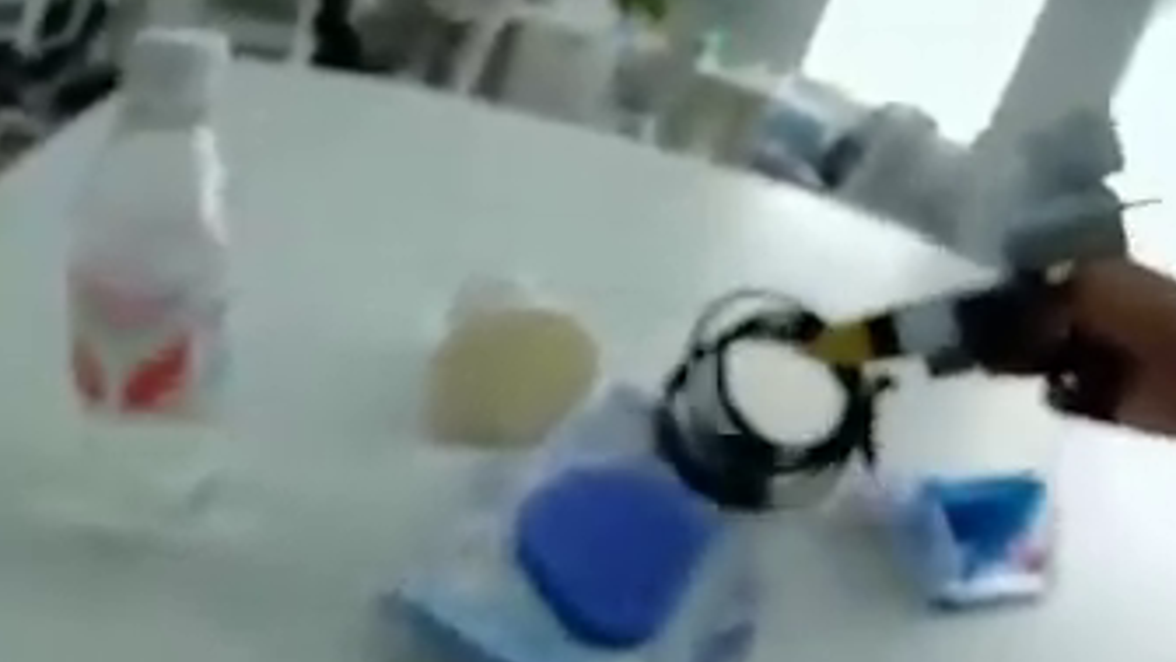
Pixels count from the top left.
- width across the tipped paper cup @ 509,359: 74 mm
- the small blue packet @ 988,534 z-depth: 414 mm
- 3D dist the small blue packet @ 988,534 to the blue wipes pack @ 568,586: 279 mm
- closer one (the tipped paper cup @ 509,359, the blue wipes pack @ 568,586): the blue wipes pack
